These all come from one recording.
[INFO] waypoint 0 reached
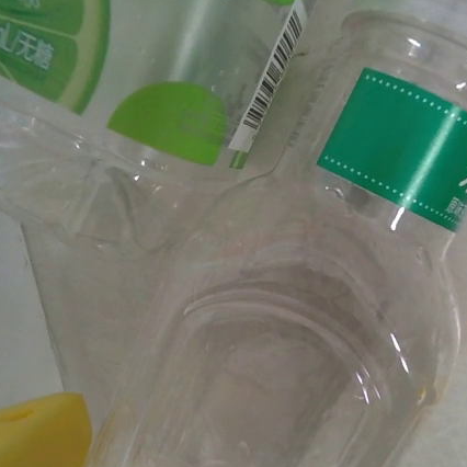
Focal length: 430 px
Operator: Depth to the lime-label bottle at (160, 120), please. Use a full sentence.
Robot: Relative to the camera, the lime-label bottle at (160, 120) sits at a depth of 7.4 centimetres.
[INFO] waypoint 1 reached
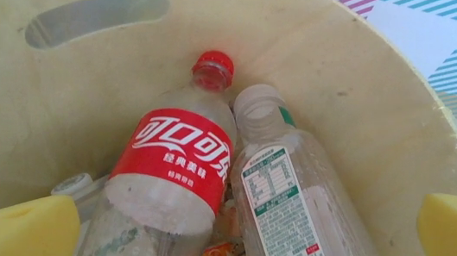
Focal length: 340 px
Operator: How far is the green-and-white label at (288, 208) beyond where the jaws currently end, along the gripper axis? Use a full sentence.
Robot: The axial distance from the jaws to the green-and-white label at (288, 208) is 5.7 centimetres.
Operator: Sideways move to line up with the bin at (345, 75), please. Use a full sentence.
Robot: The horizontal offset in the image from the tool tip to the bin at (345, 75) is 6.2 centimetres right.
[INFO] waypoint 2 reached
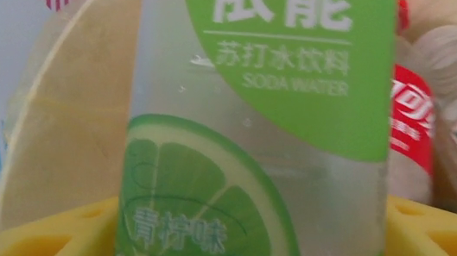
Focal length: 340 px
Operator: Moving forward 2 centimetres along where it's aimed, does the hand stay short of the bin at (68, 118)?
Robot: Yep.
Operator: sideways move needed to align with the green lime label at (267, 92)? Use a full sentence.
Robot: Seen from the wrist camera, the green lime label at (267, 92) is offset from the fingertips by 0.3 centimetres right.
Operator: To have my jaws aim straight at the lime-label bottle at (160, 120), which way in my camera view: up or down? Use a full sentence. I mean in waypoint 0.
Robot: To face the lime-label bottle at (160, 120) head-on, the arm should shift in its camera frame up.
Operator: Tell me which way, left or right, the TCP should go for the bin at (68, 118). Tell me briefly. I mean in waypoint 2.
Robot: Measured against the claw, the bin at (68, 118) lies left.
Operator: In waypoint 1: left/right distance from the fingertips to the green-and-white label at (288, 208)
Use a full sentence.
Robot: The left-right offset of the green-and-white label at (288, 208) with respect to the end effector is 2.1 centimetres right.
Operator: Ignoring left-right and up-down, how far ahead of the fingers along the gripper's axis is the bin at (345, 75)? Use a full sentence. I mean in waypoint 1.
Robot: The approach-axis offset between the TCP and the bin at (345, 75) is 12.4 centimetres.
